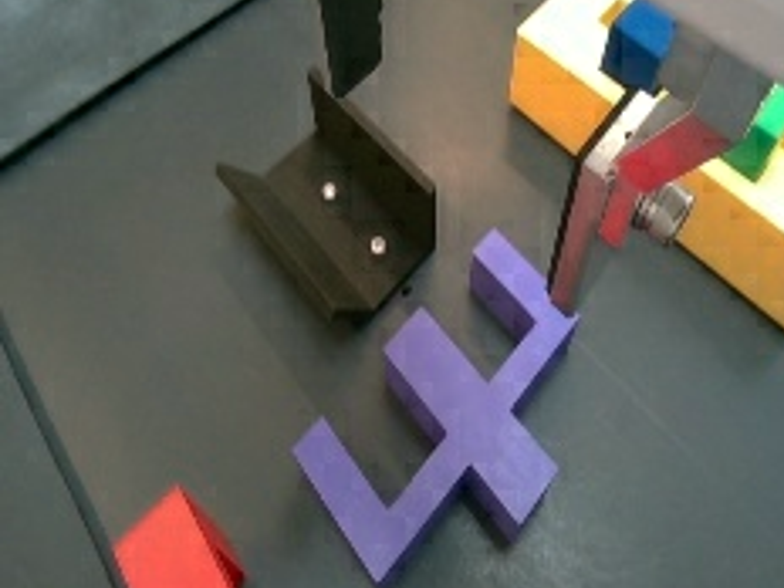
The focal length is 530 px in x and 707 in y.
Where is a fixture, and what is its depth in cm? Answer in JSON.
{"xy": [339, 221], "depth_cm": 36.4}
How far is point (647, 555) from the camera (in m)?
0.28
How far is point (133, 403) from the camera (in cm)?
31.4
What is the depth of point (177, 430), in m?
0.31
